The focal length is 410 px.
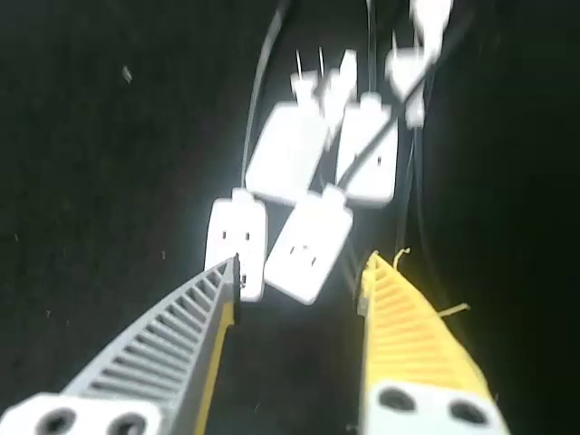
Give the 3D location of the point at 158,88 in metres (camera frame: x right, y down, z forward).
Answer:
(-0.076, -0.077, 0.258)

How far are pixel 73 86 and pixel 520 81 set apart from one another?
0.896ft

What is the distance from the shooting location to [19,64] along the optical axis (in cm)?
26.8

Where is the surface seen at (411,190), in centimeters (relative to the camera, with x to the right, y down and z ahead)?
(7.4, -1.2, 23.1)

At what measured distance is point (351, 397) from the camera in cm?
21.1

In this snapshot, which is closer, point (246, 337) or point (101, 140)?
point (246, 337)

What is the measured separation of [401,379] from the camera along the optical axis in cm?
8.3

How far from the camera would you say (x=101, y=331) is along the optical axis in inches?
8.92

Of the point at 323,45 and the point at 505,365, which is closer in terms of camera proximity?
the point at 505,365

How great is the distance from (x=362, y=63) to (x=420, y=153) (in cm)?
6.5

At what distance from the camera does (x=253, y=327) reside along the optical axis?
0.221m

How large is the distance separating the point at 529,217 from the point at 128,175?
228 mm

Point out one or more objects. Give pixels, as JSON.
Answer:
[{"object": "cord", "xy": [258, 91]}]

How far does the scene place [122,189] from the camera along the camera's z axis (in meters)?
0.244

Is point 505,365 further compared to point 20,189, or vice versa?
point 20,189

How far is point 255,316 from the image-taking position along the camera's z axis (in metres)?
0.223

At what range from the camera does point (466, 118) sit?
241 mm

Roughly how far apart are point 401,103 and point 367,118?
0.078 ft
